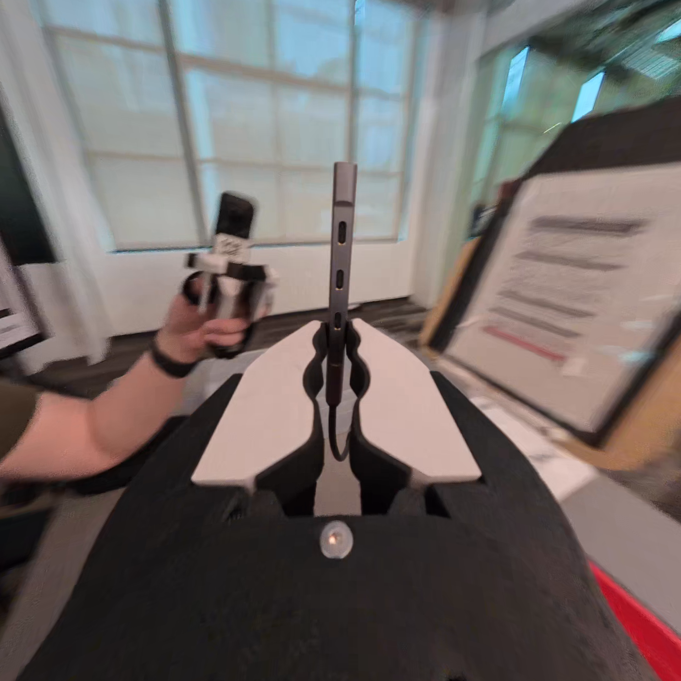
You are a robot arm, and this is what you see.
<question>which one is more distant the surface at [498, 230] or the grey hub @ [343, 258]
Tell me briefly.</question>
<answer>The surface at [498, 230], by depth.</answer>
<question>which one is more distant the surface at [531, 328] or the surface at [439, 102]
Tell me briefly.</question>
<answer>The surface at [439, 102], by depth.</answer>
<question>which one is more distant the surface at [370, 441] or the surface at [140, 439]
Tell me briefly.</question>
<answer>The surface at [140, 439], by depth.</answer>
<question>which one is more distant the surface at [324, 118] or the surface at [531, 277]
Tell me briefly.</question>
<answer>The surface at [324, 118], by depth.</answer>
<question>Using depth, how far is the surface at [531, 328] from the grey hub @ [343, 258]? Roughly is fine. Tell me briefly.</question>
<answer>About 38 cm.</answer>
